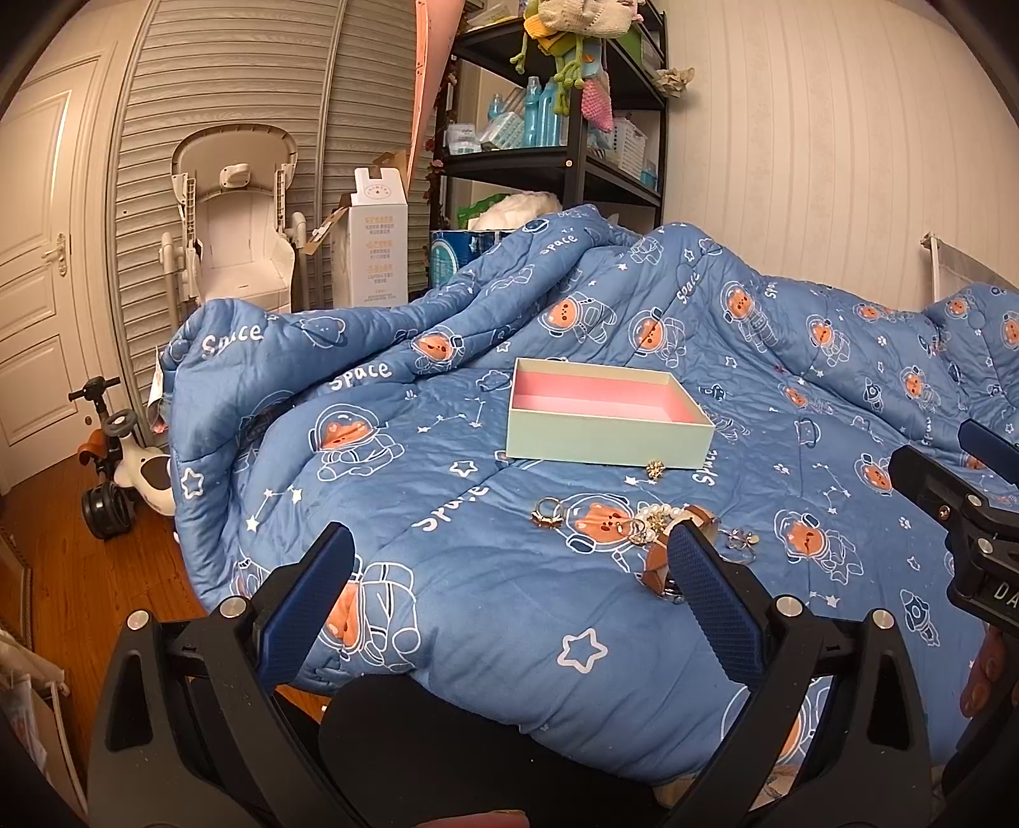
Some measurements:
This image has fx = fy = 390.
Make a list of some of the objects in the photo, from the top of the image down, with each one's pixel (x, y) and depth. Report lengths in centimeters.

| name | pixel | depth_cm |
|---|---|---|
| blue plastic bottle | [550, 121] | 79.8 |
| blue plastic bottle | [531, 137] | 86.0 |
| black metal shelf | [537, 168] | 86.6 |
| beige high chair | [230, 182] | 87.0 |
| white cardboard box | [367, 232] | 63.4 |
| green pink open box | [558, 410] | 45.9 |
| gold ring | [539, 517] | 28.0 |
| gold ring | [637, 534] | 27.1 |
| blue space quilt | [508, 588] | 21.2 |

